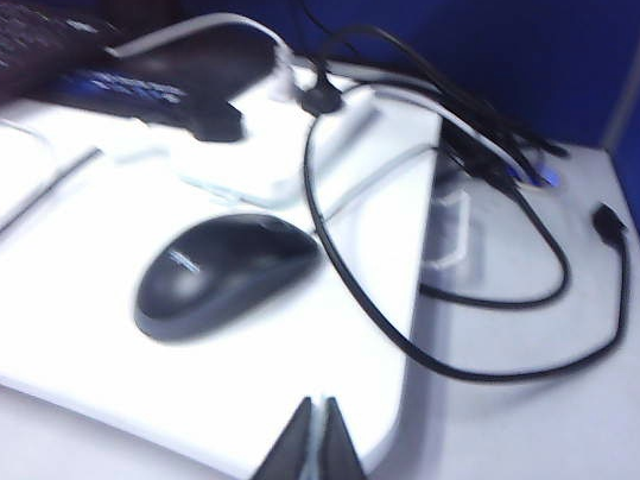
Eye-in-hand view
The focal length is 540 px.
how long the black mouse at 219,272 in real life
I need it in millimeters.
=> Around 99 mm
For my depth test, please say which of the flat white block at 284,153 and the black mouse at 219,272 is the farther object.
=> The flat white block
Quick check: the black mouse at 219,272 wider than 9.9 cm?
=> No
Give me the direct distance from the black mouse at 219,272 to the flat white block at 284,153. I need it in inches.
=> Around 5.1 in
